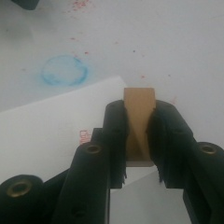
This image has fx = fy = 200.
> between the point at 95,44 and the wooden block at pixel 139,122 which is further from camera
the point at 95,44
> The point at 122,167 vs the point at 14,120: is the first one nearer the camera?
yes
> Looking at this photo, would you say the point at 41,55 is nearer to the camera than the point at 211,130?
no
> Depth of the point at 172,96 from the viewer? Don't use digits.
eight inches
